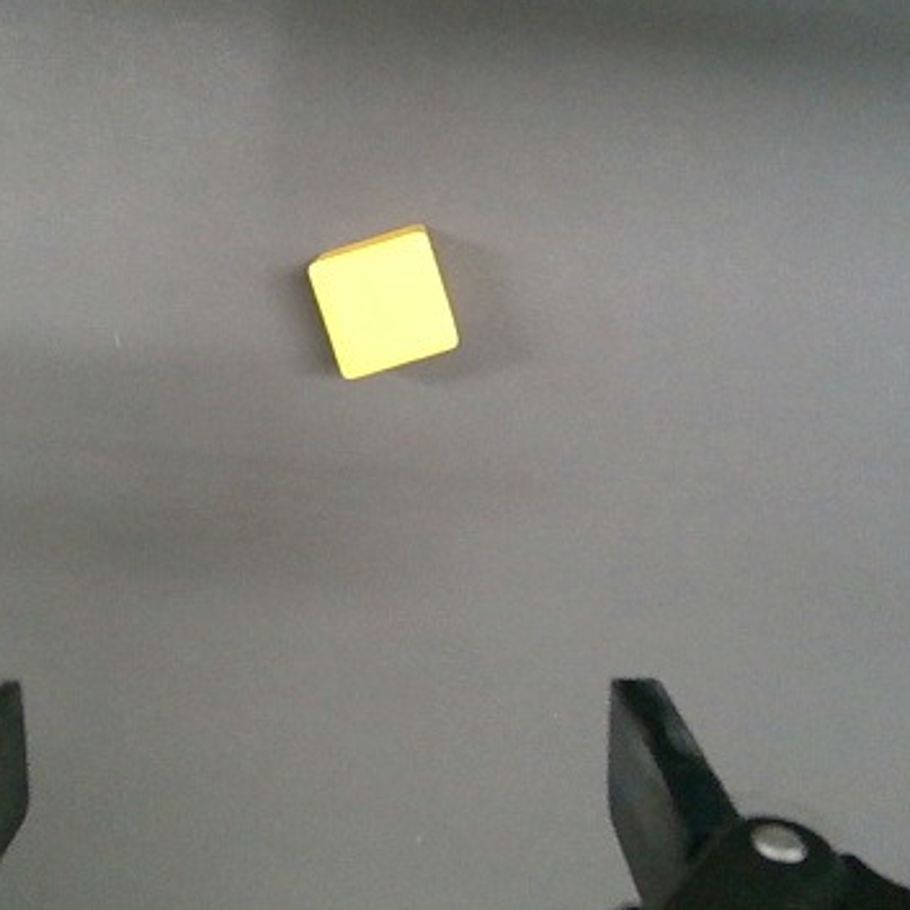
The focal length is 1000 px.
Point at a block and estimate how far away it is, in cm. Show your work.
Position in the image: (382, 295)
Edges: (364, 240), (404, 365)
Apparent span = sqrt((404 - 364)^2 + (365 - 240)^2) = 131 px
Physical span: about 5.3 cm
Distance from the camera = focal length * physical span / apparent span = 1000 * 5.3 / 131 = 40.5 cm
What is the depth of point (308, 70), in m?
0.436
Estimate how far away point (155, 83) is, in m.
0.440
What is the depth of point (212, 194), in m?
0.448
